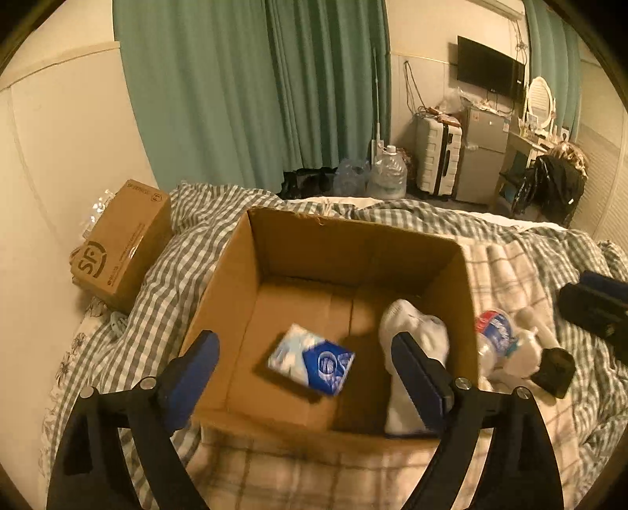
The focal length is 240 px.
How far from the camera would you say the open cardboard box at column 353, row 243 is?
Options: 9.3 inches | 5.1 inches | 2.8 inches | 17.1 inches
9.3 inches
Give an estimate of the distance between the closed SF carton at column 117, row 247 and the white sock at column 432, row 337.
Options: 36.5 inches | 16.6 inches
16.6 inches
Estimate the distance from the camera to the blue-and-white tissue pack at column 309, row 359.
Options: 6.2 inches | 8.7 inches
8.7 inches
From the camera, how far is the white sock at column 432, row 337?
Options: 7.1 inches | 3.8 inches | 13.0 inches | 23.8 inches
7.1 inches
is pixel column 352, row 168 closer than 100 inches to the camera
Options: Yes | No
Yes
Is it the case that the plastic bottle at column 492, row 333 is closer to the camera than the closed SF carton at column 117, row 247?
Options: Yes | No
Yes
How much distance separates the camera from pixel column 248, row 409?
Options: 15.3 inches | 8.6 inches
8.6 inches
